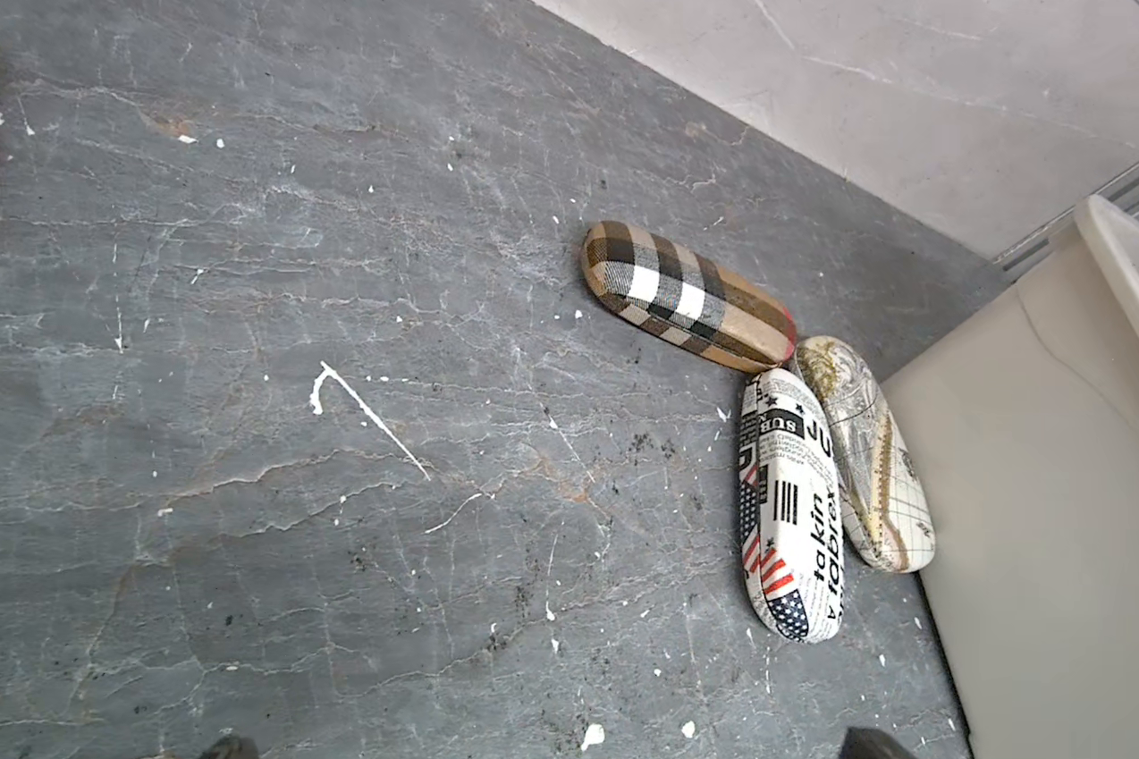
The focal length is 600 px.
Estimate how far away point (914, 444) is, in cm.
41.5
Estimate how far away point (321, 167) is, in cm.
31.8
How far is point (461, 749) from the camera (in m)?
0.23
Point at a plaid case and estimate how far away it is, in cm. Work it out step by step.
Location: (653, 280)
Edges: (666, 340), (706, 259)
Size in pixels = sqrt((706 - 666)^2 + (340 - 259)^2) = 90 px
True size: about 5.5 cm
Depth = focal length * true size / size in pixels = 600 * 5.5 / 90 = 36.7 cm
